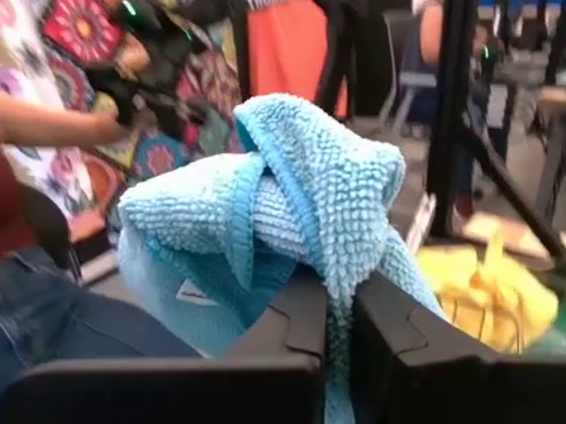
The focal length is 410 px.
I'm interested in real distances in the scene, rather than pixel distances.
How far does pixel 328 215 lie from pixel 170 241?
0.045 metres

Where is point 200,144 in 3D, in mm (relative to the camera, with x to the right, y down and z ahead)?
(-499, -408, 2487)

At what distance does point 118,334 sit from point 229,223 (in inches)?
25.32

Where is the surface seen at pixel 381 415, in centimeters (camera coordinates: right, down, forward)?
(1.6, 3.4, 6.7)

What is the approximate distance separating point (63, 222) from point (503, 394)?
3.119 ft

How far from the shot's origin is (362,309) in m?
0.075

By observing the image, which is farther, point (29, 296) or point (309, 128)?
point (29, 296)

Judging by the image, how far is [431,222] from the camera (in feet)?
2.172

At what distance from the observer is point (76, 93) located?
1769 mm

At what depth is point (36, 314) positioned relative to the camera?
2.057 feet

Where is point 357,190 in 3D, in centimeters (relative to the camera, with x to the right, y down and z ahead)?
(1.7, -0.5, 9.1)

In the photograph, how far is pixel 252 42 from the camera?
259.1 centimetres

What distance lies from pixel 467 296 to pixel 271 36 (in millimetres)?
2614

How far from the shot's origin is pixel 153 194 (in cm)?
10.9

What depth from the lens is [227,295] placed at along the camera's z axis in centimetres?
11.8

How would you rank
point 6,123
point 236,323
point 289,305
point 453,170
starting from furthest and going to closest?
point 6,123 → point 453,170 → point 236,323 → point 289,305

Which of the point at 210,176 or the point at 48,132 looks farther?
the point at 48,132

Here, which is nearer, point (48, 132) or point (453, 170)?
point (453, 170)

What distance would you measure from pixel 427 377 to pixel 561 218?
2674 millimetres

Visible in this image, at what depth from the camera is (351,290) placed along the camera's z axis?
0.084 meters

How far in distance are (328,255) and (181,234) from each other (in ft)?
0.132

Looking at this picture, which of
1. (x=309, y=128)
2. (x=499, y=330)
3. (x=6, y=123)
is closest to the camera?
(x=309, y=128)

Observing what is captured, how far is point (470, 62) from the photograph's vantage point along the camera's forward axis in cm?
56.4
